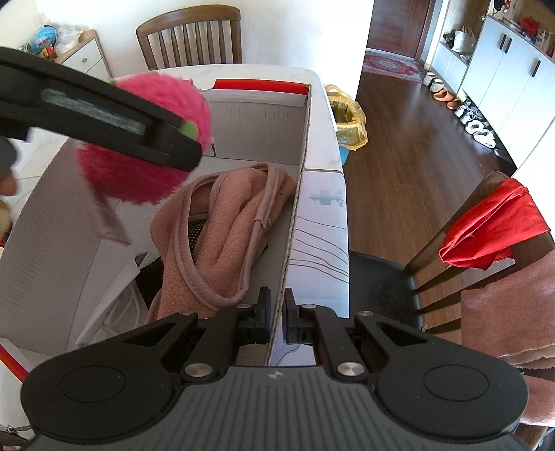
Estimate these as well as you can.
the spot at (477, 179) depth (from camera) (m)	1.258
depth of the spot at (357, 137) (m)	1.050
distance from camera to the spot at (70, 288) (m)	0.190
est. distance the spot at (426, 146) to the spot at (381, 331) (m)	1.700
viewer distance to the spot at (407, 122) (m)	1.494
the spot at (426, 146) or the spot at (381, 331) nearer camera	spot at (381, 331)
